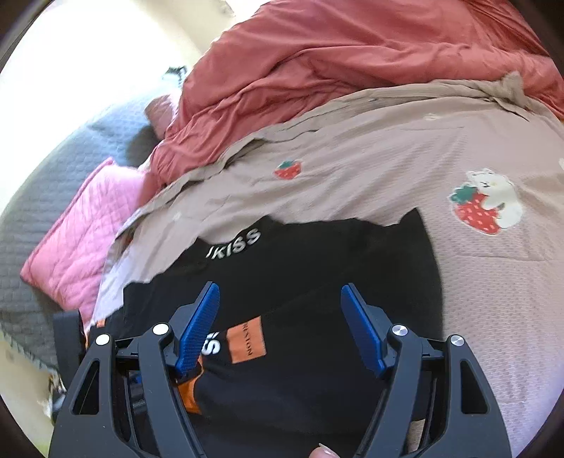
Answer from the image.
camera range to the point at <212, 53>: 417 mm
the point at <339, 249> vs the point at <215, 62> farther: the point at <215, 62>
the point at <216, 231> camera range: 349 mm
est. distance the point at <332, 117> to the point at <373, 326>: 412 mm
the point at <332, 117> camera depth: 383 mm
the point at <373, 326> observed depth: 77 mm
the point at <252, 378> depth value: 163 mm
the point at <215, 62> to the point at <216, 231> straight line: 469 mm
